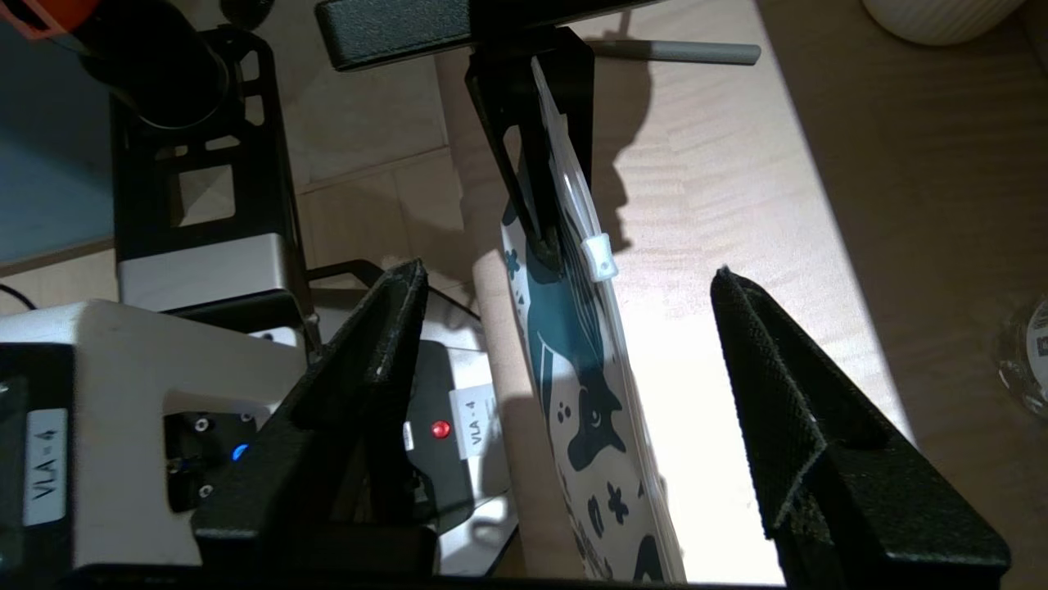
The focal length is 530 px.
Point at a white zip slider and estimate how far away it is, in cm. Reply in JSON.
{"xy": [598, 257], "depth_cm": 14.3}
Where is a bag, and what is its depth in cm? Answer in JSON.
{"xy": [589, 386], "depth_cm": 17.0}
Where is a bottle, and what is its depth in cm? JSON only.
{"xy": [1023, 351], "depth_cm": 25.9}
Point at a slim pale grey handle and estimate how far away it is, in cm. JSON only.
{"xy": [679, 52], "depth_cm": 32.9}
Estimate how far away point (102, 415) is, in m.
0.217
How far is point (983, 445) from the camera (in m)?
0.269
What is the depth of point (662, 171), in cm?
31.5
